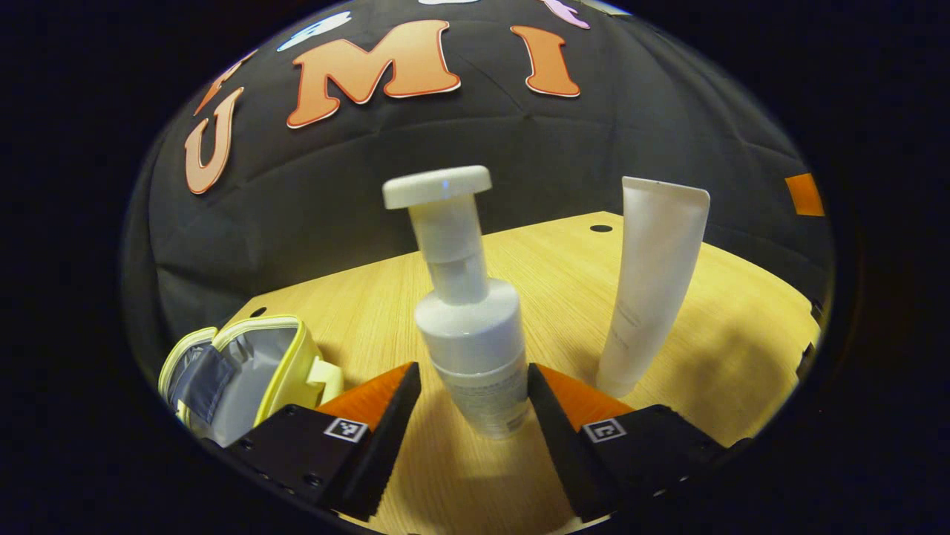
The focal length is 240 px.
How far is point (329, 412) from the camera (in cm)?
7.3
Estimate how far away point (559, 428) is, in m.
0.075
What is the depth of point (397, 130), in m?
0.387
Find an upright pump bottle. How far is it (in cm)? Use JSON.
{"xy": [473, 326], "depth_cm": 8.9}
